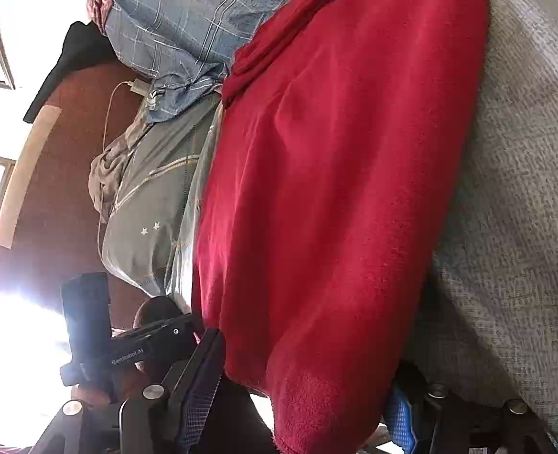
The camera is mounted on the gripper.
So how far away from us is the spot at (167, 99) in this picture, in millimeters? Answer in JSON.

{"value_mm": 590}

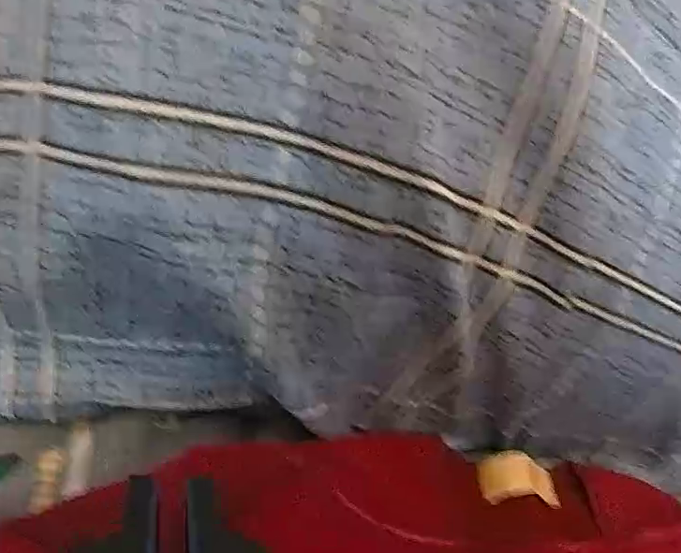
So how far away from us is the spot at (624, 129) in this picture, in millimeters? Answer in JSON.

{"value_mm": 179}

